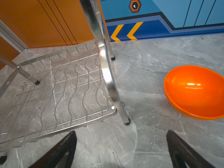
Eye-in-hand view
Input: Does the plain orange bowl located at [199, 92] lie left or right of the jaws?
Output: Right.
Input: After a 60mm push forward along its pointing axis, is the end effector still shy of the plain orange bowl located at [199, 92]? Return a boolean.
Output: True
